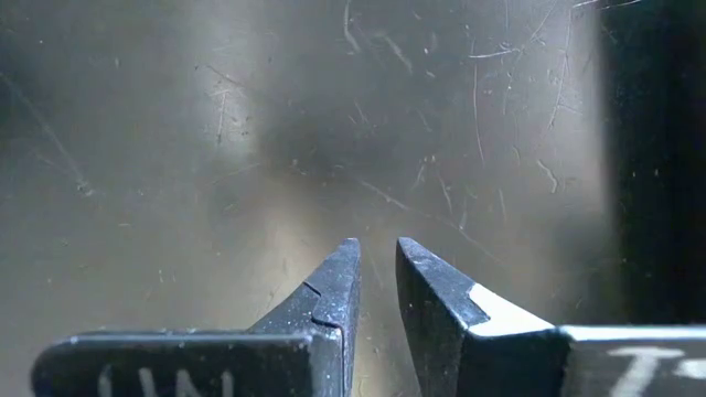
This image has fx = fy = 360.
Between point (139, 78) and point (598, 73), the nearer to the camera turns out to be point (139, 78).
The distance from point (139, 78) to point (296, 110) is 86 millimeters.
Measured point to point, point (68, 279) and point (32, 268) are 19 millimeters apart.
